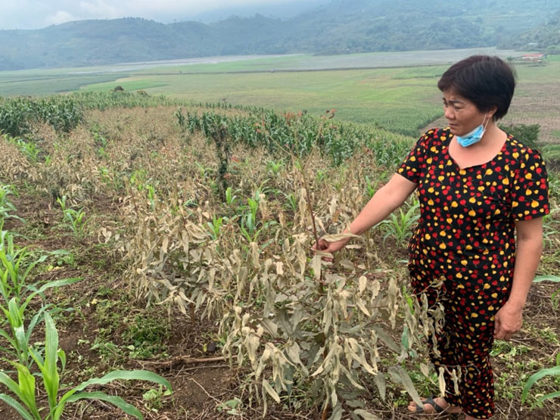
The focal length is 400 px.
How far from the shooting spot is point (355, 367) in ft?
5.60

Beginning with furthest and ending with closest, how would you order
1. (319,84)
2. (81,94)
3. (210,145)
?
(319,84) > (81,94) > (210,145)

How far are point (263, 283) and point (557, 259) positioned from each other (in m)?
3.61

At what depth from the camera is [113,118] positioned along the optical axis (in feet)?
44.4

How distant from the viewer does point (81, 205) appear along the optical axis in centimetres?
546

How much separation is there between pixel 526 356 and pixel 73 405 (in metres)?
2.78

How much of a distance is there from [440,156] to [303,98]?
40.9m

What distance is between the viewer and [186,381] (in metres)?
2.34

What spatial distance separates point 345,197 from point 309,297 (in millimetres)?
1892

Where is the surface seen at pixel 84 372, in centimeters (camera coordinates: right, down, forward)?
(-115, 96, 235)

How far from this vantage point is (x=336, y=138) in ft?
31.4

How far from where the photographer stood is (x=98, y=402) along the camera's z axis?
7.14 feet

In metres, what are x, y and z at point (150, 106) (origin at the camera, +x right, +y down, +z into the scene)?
(-6.21, -4.96, 19.11)

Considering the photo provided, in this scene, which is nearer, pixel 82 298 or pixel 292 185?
pixel 82 298

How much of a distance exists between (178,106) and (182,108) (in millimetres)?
1134

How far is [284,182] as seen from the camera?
19.8ft

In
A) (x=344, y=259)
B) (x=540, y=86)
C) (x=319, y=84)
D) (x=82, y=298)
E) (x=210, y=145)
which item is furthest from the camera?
(x=319, y=84)

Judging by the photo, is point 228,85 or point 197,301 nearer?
point 197,301

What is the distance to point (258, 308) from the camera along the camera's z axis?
9.77 feet

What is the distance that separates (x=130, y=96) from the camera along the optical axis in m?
27.0

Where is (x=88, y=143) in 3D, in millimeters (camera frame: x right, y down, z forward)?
(-4046, -1410, 8461)

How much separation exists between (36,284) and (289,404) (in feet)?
7.45

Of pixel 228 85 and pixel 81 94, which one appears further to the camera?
pixel 228 85
